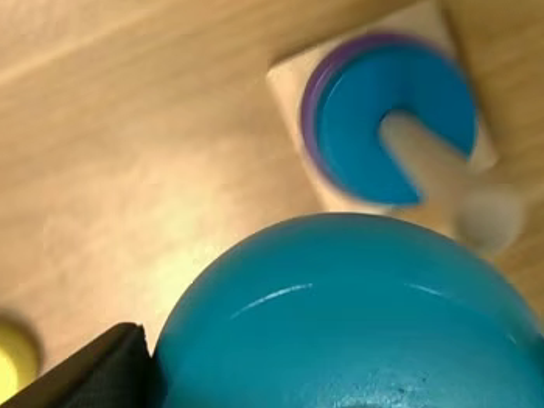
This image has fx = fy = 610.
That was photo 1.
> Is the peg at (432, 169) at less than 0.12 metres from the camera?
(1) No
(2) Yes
(1)
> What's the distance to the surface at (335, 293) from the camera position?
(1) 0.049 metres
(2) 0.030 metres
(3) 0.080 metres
(3)
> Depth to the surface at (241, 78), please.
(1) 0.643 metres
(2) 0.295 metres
(2)
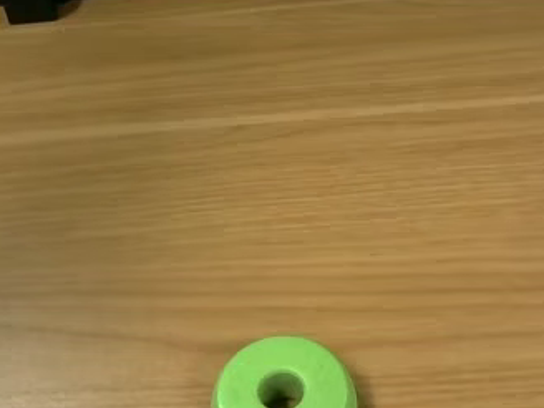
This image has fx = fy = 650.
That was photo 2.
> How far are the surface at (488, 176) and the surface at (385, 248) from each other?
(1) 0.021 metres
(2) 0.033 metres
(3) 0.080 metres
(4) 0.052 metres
(3)
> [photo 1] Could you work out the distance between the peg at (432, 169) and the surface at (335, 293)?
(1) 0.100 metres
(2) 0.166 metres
(1)
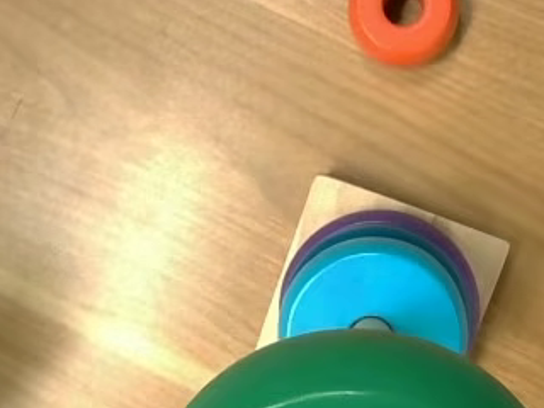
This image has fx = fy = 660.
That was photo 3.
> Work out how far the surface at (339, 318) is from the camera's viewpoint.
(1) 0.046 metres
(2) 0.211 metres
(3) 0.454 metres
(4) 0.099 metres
(2)
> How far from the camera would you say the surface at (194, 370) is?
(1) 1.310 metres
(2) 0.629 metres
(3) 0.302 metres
(3)
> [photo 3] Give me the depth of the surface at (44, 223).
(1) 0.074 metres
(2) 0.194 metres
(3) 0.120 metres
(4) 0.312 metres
(4)
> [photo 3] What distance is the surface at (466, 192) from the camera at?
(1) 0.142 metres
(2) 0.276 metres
(2)
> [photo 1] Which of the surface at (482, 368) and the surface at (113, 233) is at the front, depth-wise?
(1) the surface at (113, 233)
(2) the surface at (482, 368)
(2)
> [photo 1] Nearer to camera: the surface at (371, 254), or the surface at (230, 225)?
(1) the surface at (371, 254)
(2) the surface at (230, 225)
(1)
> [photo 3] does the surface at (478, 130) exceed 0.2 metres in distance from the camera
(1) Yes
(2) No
(1)
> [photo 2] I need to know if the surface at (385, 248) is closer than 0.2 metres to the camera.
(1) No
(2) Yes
(1)
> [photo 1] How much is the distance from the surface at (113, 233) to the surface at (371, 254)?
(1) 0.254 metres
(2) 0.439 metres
(1)
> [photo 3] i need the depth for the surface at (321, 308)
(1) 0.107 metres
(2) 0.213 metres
(2)
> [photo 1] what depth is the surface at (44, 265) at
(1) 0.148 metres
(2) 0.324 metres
(2)
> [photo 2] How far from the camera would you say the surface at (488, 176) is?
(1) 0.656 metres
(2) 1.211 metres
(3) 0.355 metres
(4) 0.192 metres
(3)
